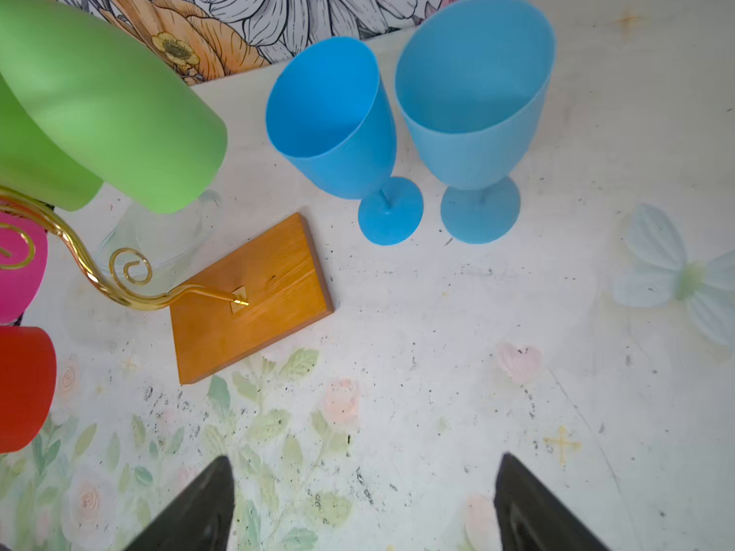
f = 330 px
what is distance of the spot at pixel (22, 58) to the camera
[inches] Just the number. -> 6.0
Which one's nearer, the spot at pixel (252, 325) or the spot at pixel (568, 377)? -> spot at pixel (568, 377)
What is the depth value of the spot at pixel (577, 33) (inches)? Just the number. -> 13.2
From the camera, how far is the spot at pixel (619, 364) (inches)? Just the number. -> 10.2
